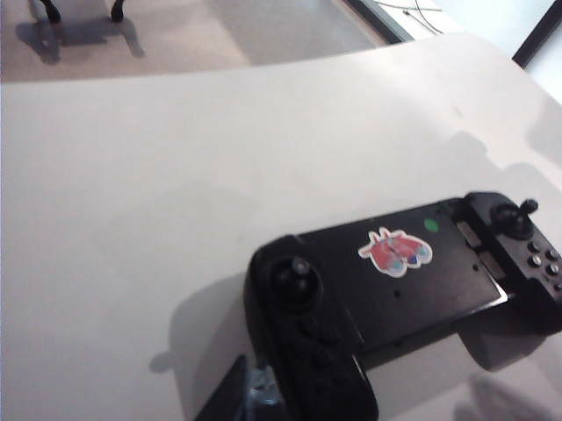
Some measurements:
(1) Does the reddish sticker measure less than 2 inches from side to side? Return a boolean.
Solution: true
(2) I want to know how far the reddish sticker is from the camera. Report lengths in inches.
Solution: 10
